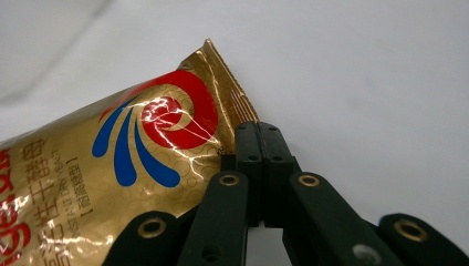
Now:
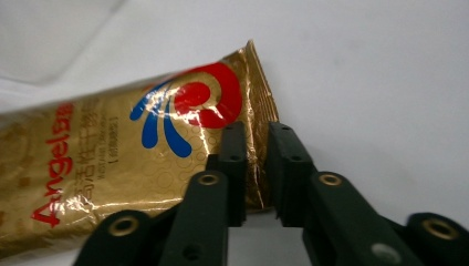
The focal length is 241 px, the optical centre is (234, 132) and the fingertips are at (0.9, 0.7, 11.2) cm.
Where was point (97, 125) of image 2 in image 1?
[52, 173]
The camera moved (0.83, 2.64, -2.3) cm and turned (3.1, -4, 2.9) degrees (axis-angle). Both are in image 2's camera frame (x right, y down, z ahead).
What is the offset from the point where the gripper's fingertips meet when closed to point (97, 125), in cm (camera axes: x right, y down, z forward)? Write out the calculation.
Same point in image 1: (52, 173)
Lens distortion: small
Without the rotation = (52, 173) rotated by (-3.1, 4, -2.9) degrees = (78, 193)
Parallax in y = 193 - 125 = 68 px
Pixels from centre = 193 - 132 = 61 px
Depth = (focal length * move down - pixels from centre * move ahead) / parallax = (241 * 2.64 - 61 * (-2.3)) / 68 = (636.24 - (-140.3)) / 68 = 776.54 / 68 = 11.4 cm
Right of the camera = (x - centre x) * depth / focal length = (97 - 234) * 11.4 / 241 = -6.5 cm
Down from the camera = (y - centre y) * depth / focal length = (125 - 132) * 11.4 / 241 = -0.3 cm
Offset = (right, down, depth) - fingertips = (-6.5, -0.3, 11.4) - (0.9, 0.7, 11.2) = (-7.4, -1.0, 0.2) cm
Is that point where the fingertips would close? no
